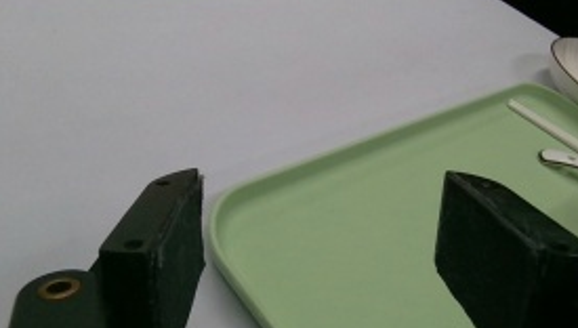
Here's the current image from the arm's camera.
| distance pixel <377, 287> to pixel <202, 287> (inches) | 3.2 |
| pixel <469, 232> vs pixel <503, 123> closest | pixel <469, 232> |
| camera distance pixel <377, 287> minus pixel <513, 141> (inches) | -5.6 |
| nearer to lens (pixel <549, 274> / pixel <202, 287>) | pixel <549, 274> |
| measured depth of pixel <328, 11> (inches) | 17.5 |
